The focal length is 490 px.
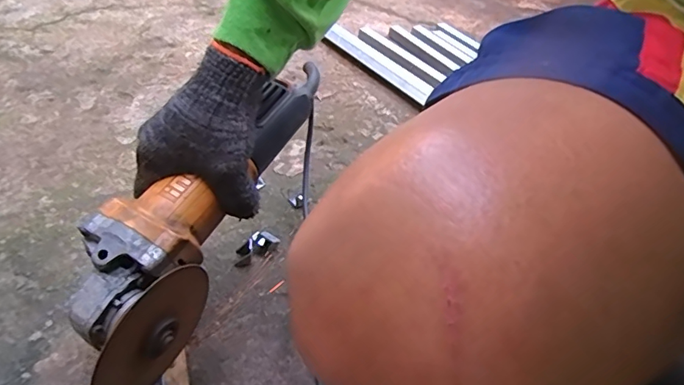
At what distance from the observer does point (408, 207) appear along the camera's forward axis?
5.11 inches

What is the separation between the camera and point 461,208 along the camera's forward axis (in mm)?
126

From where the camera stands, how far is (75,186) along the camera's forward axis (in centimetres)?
55.1

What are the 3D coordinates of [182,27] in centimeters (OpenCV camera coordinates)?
(-29.8, -30.9, 91.1)

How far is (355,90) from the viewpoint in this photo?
31.25 inches

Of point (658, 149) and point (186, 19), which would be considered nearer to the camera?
point (658, 149)

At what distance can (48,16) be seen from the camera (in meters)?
0.88

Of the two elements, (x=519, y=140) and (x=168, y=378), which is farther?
(x=168, y=378)

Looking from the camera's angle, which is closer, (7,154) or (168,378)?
(168,378)

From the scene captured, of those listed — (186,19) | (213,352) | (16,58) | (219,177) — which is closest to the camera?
(219,177)

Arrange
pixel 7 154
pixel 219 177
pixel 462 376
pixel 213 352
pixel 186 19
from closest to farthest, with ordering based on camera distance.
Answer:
pixel 462 376 < pixel 219 177 < pixel 213 352 < pixel 7 154 < pixel 186 19

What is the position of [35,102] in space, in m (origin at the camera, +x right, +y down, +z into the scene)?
(-0.429, -0.125, 0.675)

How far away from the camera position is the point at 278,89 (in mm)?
421

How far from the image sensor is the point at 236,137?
0.35 m

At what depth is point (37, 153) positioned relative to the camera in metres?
0.59

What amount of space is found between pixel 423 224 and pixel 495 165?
0.03 metres

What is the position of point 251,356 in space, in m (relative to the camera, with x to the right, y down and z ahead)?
(-0.077, 0.140, 0.411)

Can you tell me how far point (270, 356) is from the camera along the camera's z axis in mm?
413

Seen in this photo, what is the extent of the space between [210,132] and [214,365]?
194 millimetres

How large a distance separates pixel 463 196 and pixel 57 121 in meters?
0.67

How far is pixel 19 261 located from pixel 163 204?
220 millimetres

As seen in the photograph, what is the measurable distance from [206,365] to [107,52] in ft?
2.06

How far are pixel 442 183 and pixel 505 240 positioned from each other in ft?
0.07
